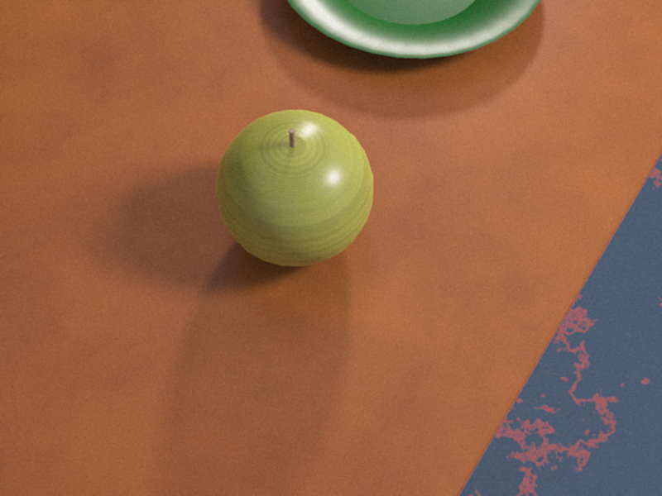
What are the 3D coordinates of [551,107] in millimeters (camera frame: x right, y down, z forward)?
(113, -72, 484)

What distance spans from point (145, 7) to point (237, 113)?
0.299 ft

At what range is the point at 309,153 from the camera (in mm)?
390

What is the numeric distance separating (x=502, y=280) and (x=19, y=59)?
0.28 metres

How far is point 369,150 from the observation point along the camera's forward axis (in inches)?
18.50

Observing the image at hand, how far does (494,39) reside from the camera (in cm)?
48.8

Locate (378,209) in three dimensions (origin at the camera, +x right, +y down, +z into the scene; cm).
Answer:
(2.3, -1.8, 45.2)

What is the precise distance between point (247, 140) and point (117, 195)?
9.0 cm

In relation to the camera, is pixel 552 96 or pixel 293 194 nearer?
pixel 293 194

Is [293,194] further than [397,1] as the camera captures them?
No

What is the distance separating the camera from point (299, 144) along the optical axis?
39.2cm

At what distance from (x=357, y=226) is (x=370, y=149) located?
7.5 cm

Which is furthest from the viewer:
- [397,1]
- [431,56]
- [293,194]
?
[397,1]

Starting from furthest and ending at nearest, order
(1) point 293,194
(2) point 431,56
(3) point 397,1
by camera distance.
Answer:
(3) point 397,1
(2) point 431,56
(1) point 293,194

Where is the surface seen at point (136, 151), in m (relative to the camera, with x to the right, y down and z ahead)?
(-0.097, -0.048, 0.469)

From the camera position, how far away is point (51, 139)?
473mm

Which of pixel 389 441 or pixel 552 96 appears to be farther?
pixel 552 96

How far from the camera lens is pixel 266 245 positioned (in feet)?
1.31

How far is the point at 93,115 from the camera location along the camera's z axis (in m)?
0.48

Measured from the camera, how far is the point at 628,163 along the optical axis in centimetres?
46.6

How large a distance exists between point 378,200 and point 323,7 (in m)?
0.12

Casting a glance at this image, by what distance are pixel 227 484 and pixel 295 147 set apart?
0.14m

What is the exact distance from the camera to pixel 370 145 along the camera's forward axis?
47.1cm
